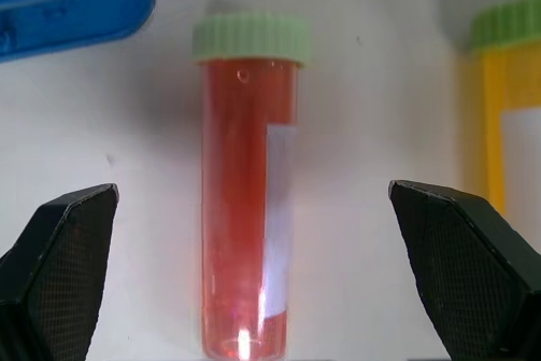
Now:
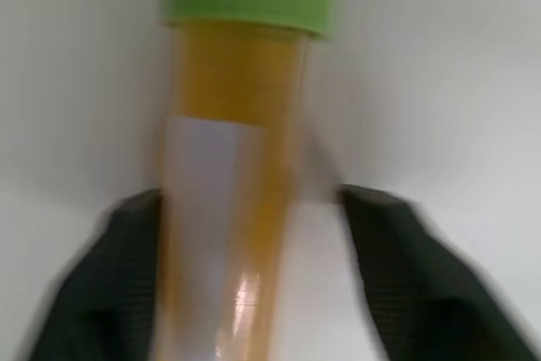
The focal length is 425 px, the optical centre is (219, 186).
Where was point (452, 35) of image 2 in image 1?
out of view
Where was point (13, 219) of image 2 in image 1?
[323, 221]
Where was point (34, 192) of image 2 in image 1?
[340, 196]
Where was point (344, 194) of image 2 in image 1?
on the gripper
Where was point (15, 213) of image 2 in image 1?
[325, 216]
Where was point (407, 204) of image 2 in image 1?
on the gripper
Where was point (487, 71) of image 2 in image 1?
out of view
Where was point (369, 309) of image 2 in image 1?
on the gripper
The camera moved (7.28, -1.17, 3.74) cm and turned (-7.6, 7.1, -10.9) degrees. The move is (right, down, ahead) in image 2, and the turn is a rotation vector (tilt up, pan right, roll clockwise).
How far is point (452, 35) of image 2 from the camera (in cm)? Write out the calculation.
In image 1: out of view, so can't triangulate
Estimated depth ≈ 10.0 cm
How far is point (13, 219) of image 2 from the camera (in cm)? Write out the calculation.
In image 1: (323, 221)
Lens distortion: small
Corrected for the turn = (323, 221) rotated by (7.6, -7.1, 10.9) degrees = (266, 178)
Parallax in x = 266 - 13 = 253 px
Pixels from centre = 266 - 219 = 47 px
Depth = (focal length · move right - pixels from centre · move ahead) / parallax = (425 · 7.28 - 47 · 3.74) / 253 = (3094 - 175.78) / 253 = 2918.22 / 253 = 11.5 cm
